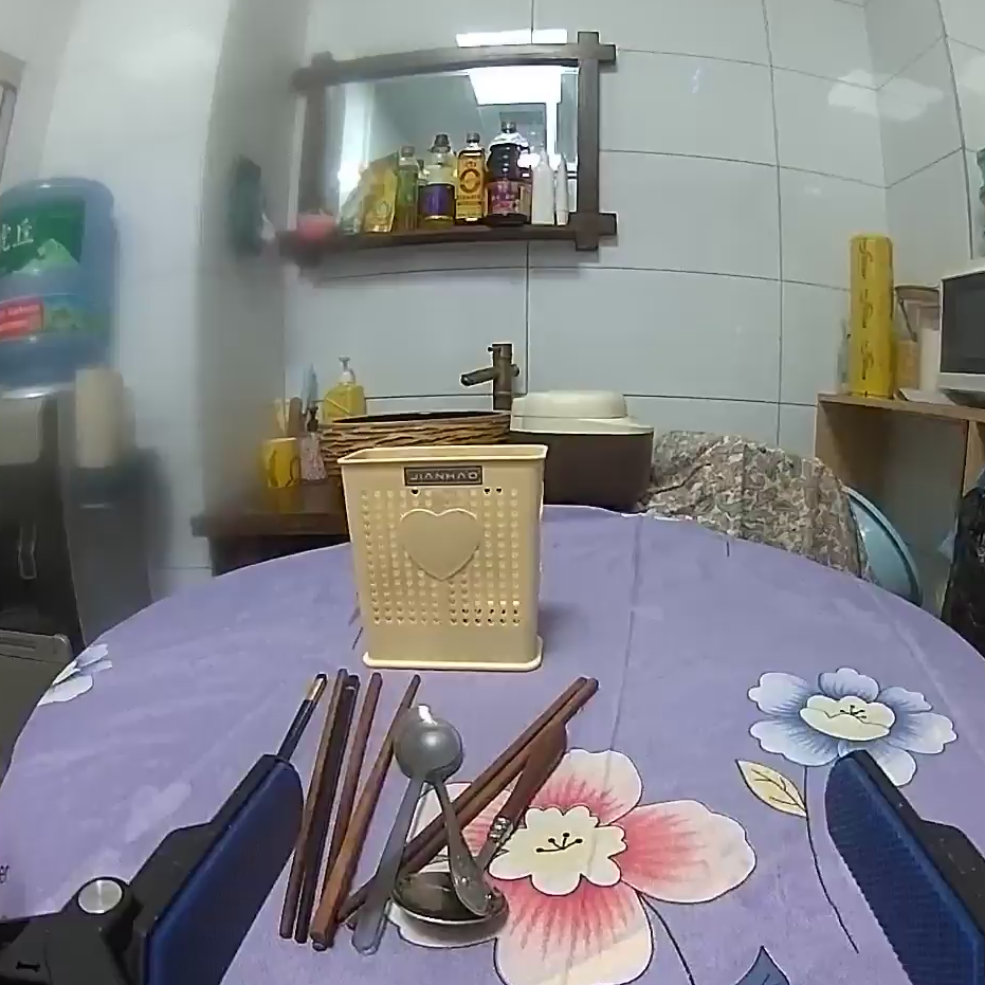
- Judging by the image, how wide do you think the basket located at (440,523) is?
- 13.1 centimetres.
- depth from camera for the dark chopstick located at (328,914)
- 22.8 centimetres.
